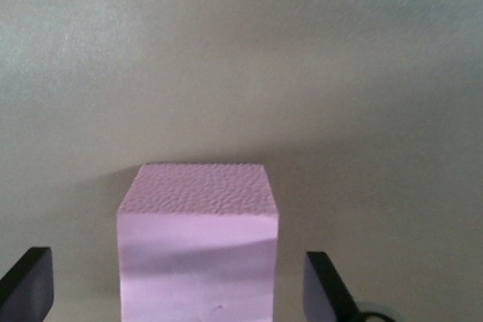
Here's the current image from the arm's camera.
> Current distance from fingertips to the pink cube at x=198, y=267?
0.9 cm
